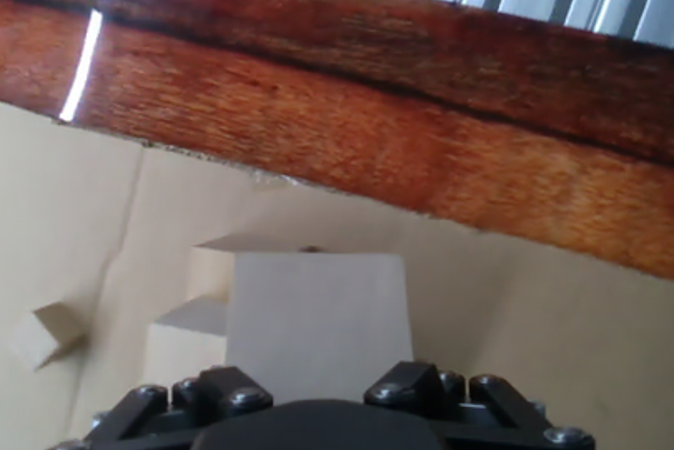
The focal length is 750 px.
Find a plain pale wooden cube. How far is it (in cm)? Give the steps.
Position in the image: (50, 332)
Endpoints: (29, 313), (61, 356)
Size in pixels = sqrt((61 - 29)^2 + (356 - 313)^2) = 54 px
Actual size: about 3.6 cm
Depth = focal length * actual size / size in pixels = 750 * 3.6 / 54 = 50.0 cm
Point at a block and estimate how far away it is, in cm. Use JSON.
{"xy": [187, 332], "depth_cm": 38.2}
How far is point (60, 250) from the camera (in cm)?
53.4
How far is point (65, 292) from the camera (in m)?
0.533
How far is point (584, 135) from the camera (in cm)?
45.3
